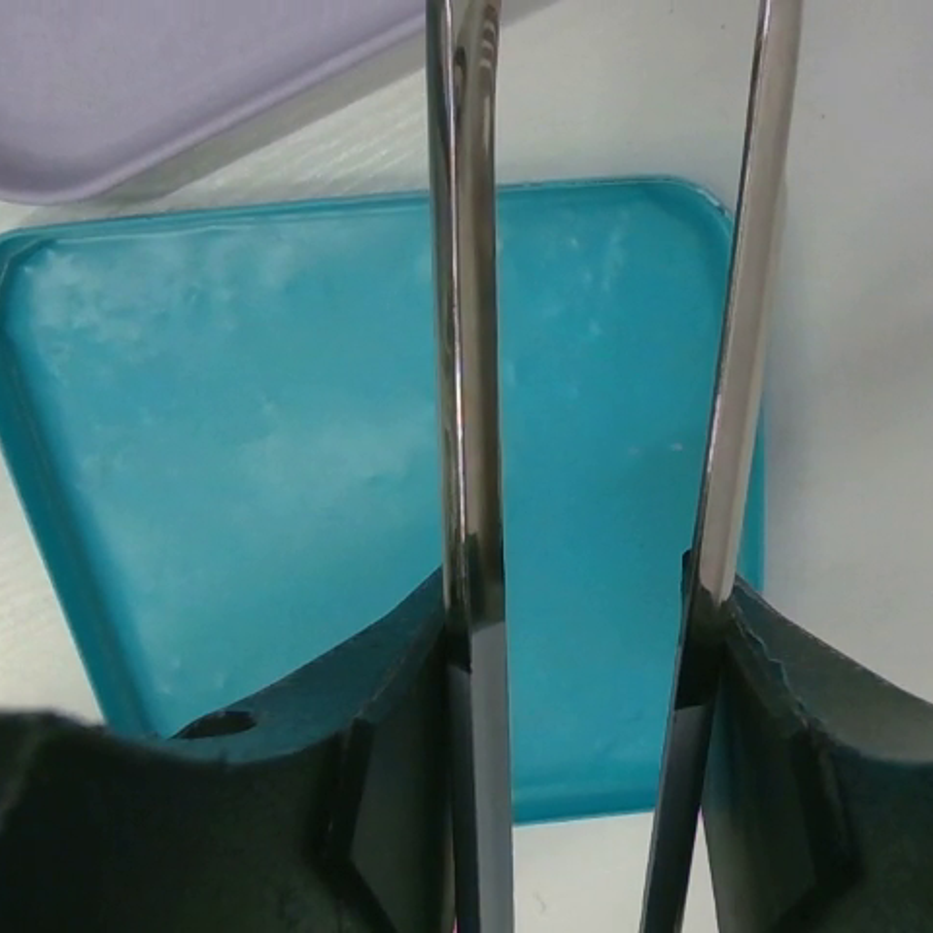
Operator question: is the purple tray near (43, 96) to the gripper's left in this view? yep
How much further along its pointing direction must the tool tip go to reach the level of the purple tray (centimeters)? 10
